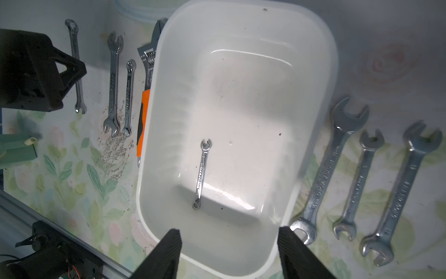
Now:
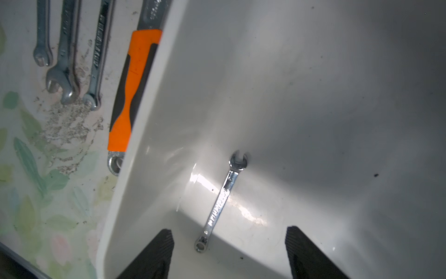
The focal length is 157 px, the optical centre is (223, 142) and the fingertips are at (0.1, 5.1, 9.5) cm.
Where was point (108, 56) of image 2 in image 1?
[132, 106]
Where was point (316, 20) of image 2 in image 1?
[225, 64]
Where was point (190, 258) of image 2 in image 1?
[191, 215]
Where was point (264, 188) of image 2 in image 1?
[223, 157]
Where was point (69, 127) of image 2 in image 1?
[115, 150]
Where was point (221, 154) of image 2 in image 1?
[196, 143]
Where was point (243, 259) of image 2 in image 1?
[223, 209]
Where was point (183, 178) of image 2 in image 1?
[178, 163]
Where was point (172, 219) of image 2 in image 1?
[176, 191]
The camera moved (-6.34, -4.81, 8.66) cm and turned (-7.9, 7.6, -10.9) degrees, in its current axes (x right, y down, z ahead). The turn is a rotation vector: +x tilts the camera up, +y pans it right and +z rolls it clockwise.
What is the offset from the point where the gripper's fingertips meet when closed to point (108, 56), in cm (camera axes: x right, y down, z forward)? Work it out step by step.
Match in image 1: (132, 106)
Lens distortion: small
Without the rotation = (132, 106) rotated by (7.9, -7.6, 10.9) degrees = (108, 56)
Disparity in x = 108 - 108 = 0 px, too small to triangulate
Depth ~ 13.6 cm
Right of the camera ~ -10.0 cm
Down from the camera ~ -7.0 cm
From the fingertips = (right, down, depth) - fingertips = (-10.0, -7.0, 13.6) - (0.1, 5.1, 9.5) = (-10.1, -12.1, 4.1) cm
Between the fingers? no
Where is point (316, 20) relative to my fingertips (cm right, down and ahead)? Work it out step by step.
Match in image 1: (225, 64)
Lens distortion: small
Without the rotation = (225, 64) rotated by (7.9, -7.6, 10.9) degrees = (222, 35)
Disparity in x = 222 - 316 = -94 px
Pixels from centre = 222 - 223 = -1 px
Depth = (focal length * move right - pixels from centre * move ahead) / disparity = (157 * (-6.34) - (-1) * 8.66) / (-94) = (-995.38 - (-8.66)) / (-94) = -986.72 / (-94) = 10.5 cm
Right of the camera ~ 6.2 cm
Down from the camera ~ -7.7 cm
From the fingertips = (right, down, depth) - fingertips = (6.2, -7.7, 10.5) - (0.1, 5.1, 9.5) = (6.1, -12.8, 1.0) cm
Between the fingers? no
